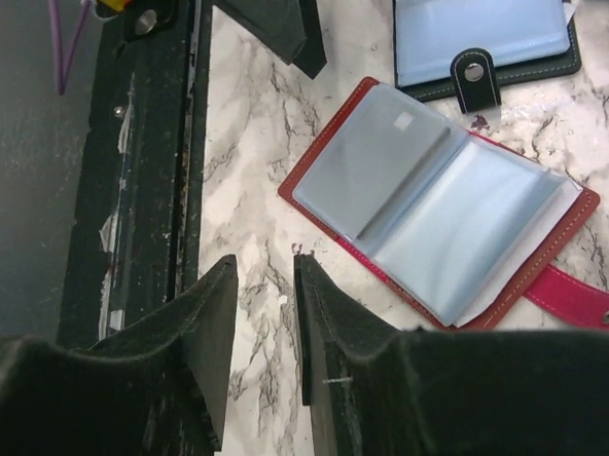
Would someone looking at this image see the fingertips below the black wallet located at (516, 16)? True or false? True
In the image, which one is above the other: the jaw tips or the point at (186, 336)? The jaw tips
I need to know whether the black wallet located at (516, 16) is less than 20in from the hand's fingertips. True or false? True
